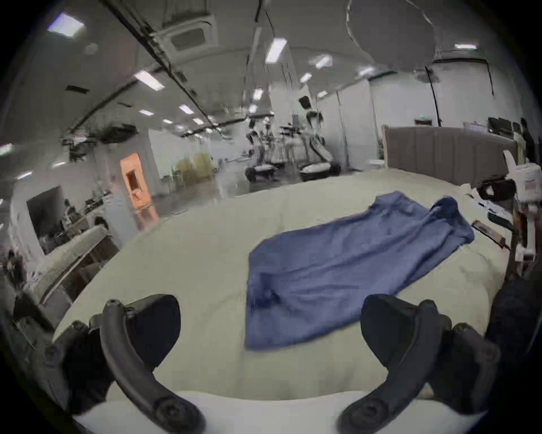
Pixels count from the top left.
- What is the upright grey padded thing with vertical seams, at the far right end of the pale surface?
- A headboard
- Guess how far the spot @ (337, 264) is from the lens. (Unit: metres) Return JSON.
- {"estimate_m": 0.32}
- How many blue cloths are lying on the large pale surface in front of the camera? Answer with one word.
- One
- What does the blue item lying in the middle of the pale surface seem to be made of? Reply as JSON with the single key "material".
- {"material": "fabric"}
